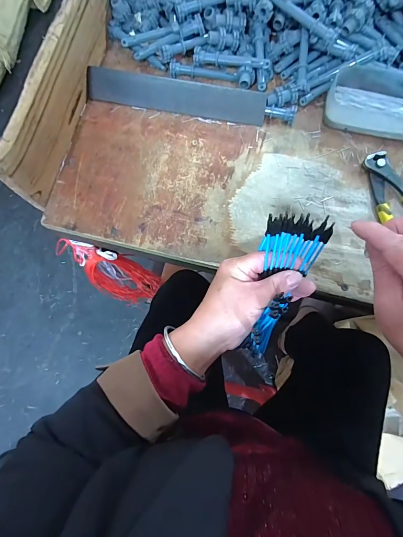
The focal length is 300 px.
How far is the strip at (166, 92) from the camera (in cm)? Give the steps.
Opposite edges: (87, 81), (265, 110)
Real span ~ 22.7 cm
Apparent span = sqrt((265 - 87)**2 + (110 - 81)**2) = 180 px
Depth = focal length * real span / apparent span = 300 * 22.7 / 180 = 37.8 cm
